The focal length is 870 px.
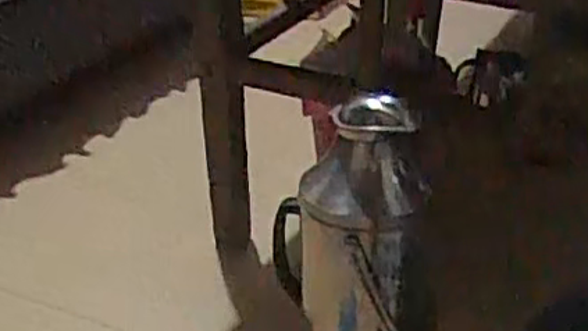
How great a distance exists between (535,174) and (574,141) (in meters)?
0.055

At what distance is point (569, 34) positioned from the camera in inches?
34.18

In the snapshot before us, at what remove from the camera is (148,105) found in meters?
1.865

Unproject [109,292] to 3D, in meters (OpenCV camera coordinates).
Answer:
(-0.272, 0.190, 1.302)

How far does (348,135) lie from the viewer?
910mm

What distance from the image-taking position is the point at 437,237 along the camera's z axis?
38.10 inches

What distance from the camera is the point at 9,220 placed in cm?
148.2

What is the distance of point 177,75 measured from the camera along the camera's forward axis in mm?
1906

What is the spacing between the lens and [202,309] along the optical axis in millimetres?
1249

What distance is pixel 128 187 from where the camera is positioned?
1652 millimetres

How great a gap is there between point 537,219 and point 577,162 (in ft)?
0.264

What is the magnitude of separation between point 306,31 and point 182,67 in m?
0.522

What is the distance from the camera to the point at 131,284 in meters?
1.333

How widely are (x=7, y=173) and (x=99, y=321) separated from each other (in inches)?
20.84

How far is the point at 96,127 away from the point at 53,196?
299 millimetres

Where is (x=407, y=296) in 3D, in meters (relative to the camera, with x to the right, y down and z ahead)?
(0.134, 0.154, 1.007)

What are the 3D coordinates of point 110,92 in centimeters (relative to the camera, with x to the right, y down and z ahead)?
(-37.3, -14.6, 184.7)
